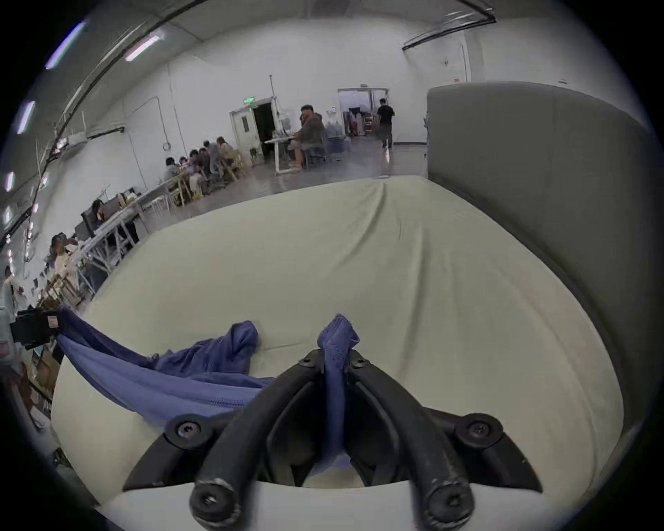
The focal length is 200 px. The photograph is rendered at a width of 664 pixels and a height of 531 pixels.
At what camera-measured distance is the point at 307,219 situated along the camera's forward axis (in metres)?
0.68

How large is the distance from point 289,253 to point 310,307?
8.01 inches

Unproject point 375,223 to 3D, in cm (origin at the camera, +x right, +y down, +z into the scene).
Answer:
(13.5, -13.0, 58.7)

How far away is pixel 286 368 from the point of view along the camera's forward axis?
0.28 meters

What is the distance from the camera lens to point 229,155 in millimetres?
3974

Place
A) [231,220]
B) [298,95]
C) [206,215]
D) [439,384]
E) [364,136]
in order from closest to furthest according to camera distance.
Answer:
[439,384], [231,220], [206,215], [298,95], [364,136]

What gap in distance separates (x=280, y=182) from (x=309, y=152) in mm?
989

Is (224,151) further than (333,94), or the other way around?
(333,94)

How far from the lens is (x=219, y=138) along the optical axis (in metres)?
3.99

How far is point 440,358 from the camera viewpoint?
0.25 metres

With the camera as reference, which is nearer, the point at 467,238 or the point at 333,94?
the point at 467,238

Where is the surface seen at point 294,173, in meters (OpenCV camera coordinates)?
(-0.760, -1.883, 3.674)

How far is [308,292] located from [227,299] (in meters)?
0.20

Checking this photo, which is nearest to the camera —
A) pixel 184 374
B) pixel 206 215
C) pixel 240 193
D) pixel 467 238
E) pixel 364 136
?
pixel 184 374

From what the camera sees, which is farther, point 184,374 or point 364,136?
point 364,136

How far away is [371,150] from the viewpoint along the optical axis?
16.870ft

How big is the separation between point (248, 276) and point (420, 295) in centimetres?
40.7

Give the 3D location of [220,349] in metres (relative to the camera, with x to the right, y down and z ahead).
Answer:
(-0.195, 0.147, 0.290)

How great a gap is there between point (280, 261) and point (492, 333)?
0.50 metres

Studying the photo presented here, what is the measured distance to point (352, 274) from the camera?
42.9 centimetres

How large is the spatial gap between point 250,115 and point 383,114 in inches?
169.46

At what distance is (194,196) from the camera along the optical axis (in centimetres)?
370.7

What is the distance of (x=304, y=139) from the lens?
319.5cm
